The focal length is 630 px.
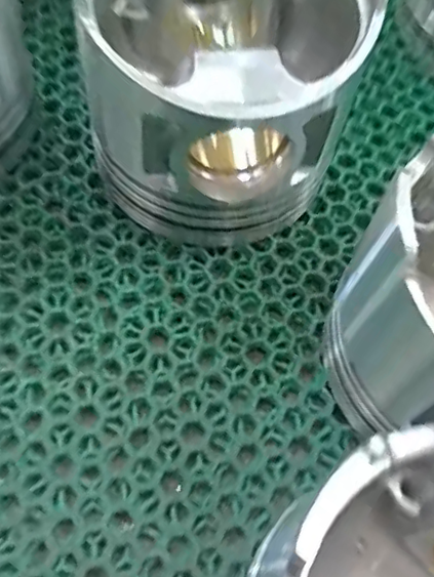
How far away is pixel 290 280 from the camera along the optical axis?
0.286 m

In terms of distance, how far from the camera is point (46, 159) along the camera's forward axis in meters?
0.305

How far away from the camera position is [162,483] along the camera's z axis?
9.54 inches

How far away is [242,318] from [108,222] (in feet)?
0.250

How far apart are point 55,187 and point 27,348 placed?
8.1cm

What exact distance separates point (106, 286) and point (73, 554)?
0.109 m

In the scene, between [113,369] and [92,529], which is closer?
[92,529]

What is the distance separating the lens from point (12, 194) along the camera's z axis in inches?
11.58

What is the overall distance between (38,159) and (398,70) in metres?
0.198

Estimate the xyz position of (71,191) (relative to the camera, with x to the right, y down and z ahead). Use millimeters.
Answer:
(-68, -45, 297)

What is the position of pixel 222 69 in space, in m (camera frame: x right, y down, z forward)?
(0.002, -0.076, 0.222)

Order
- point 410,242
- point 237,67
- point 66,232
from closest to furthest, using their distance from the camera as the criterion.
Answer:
1. point 410,242
2. point 237,67
3. point 66,232

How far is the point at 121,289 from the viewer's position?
0.276m

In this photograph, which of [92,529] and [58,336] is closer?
[92,529]

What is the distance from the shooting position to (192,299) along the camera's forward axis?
0.276m

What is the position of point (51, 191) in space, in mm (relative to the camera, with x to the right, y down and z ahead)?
(-77, -45, 297)

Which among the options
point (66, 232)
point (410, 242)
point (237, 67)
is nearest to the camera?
point (410, 242)

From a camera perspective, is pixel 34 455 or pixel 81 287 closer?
pixel 34 455

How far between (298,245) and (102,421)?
0.119m

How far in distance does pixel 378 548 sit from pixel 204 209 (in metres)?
0.146

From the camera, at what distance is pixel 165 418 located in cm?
25.3

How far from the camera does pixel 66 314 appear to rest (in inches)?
10.59

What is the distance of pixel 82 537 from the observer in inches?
9.10
